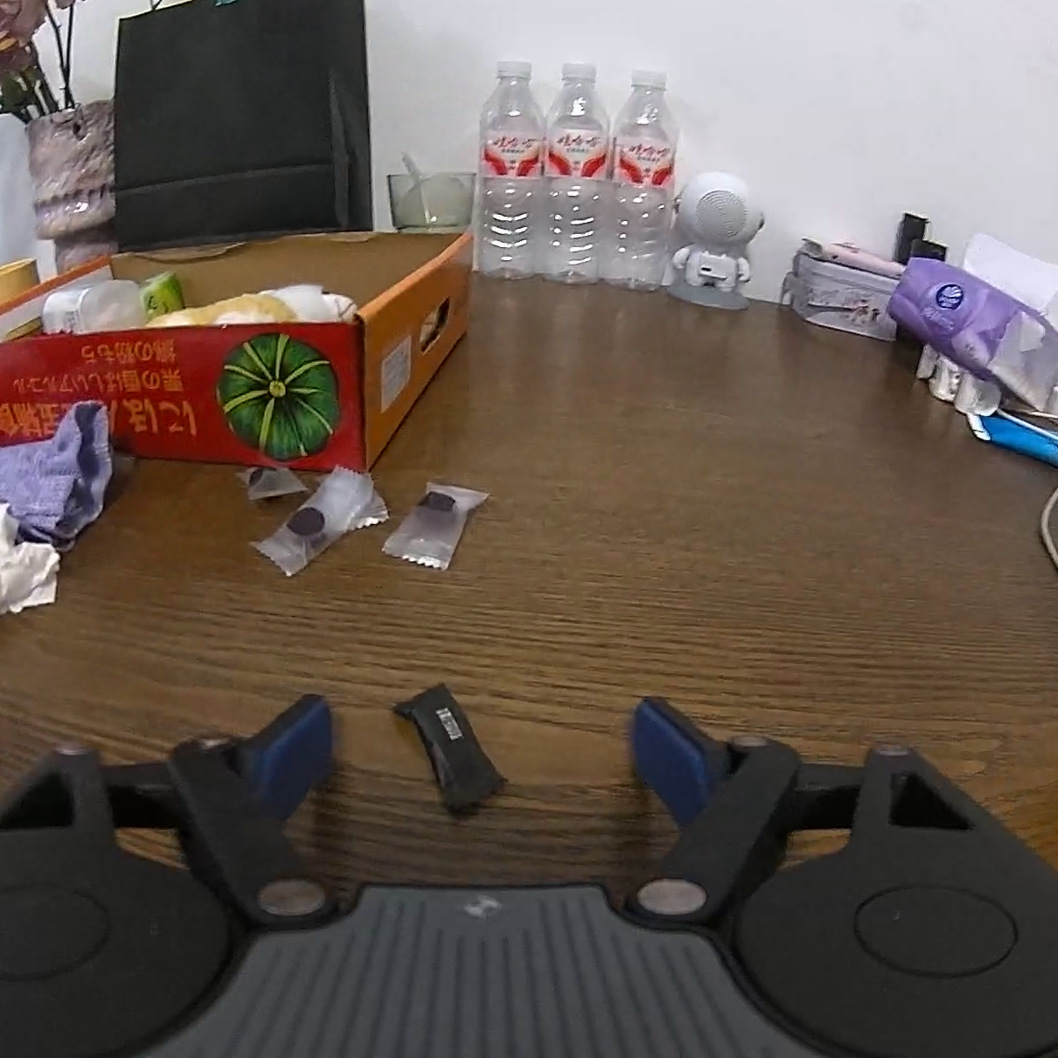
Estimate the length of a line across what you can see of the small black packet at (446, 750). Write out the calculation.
Real span ≈ 1.4 cm
Endpoints: (429, 760), (475, 735)
Span in pixels = √((475 - 429)² + (760 - 735)²) = 52 px
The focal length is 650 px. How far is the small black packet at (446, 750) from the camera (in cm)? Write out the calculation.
Depth = focal length × real span / span in pixels = 650 × 1.4 / 52 = 17.5 cm
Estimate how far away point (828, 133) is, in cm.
49.2
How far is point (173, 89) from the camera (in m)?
0.452
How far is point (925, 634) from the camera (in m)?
0.202
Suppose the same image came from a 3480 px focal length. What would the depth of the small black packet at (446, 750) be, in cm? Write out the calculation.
Depth = focal length × real span / span in pixels = 3480 × 1.4 / 52 = 93.7 cm
